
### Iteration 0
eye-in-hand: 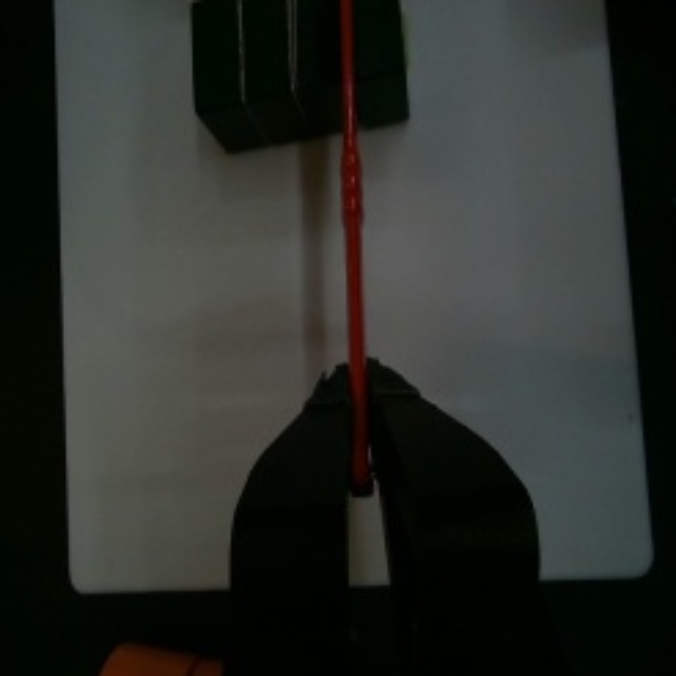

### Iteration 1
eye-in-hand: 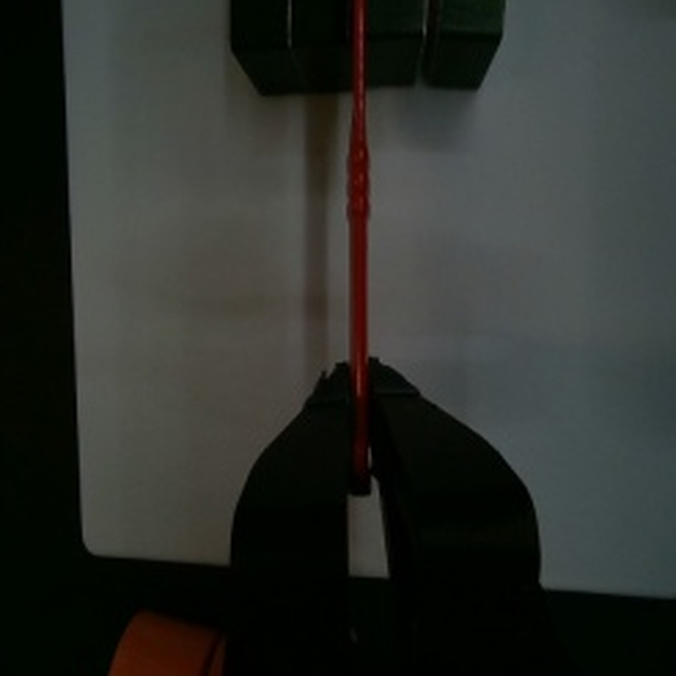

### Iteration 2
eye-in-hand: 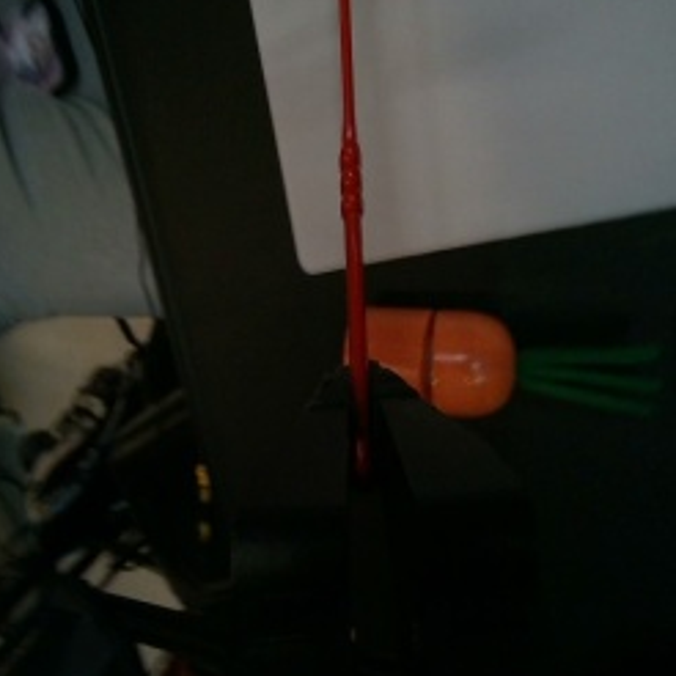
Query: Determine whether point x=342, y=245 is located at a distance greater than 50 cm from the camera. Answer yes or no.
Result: No
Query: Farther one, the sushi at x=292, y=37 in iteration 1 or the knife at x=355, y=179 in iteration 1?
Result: The sushi
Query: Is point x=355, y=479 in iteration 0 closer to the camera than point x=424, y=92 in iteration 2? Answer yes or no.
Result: Yes
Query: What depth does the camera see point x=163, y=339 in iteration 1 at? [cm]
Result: 19.7 cm
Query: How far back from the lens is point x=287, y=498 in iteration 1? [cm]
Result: 7.6 cm
